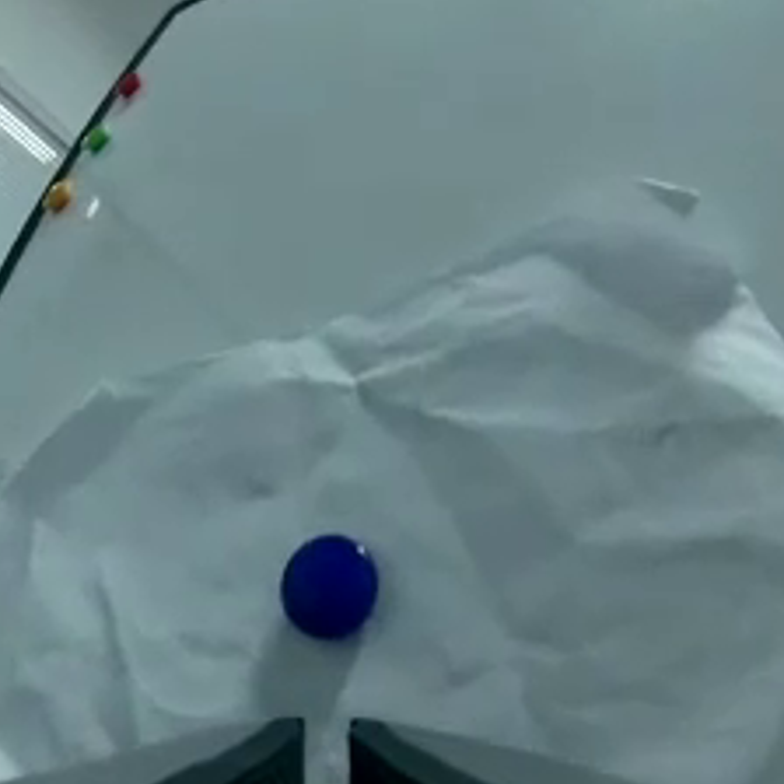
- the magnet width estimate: 2.7 cm
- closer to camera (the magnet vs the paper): The paper
